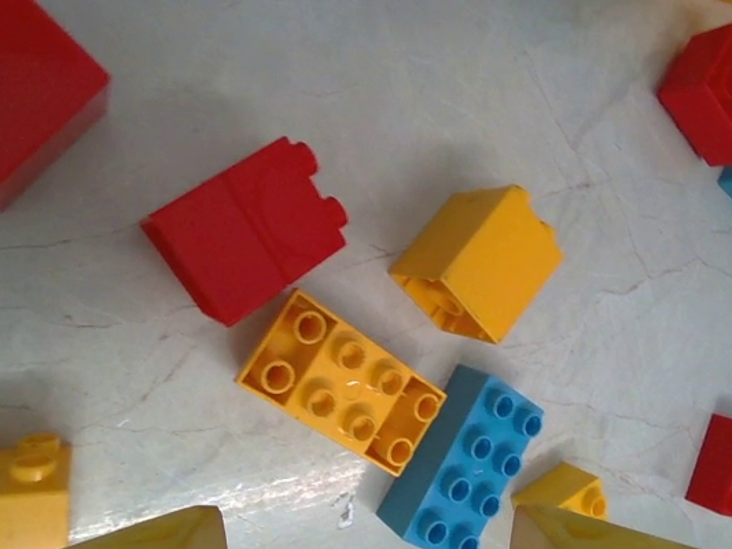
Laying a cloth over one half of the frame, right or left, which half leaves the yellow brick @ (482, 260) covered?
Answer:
right
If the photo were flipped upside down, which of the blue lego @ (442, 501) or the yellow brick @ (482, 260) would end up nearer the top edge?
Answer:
the blue lego
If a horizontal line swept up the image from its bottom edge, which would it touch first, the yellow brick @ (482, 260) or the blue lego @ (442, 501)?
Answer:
the blue lego
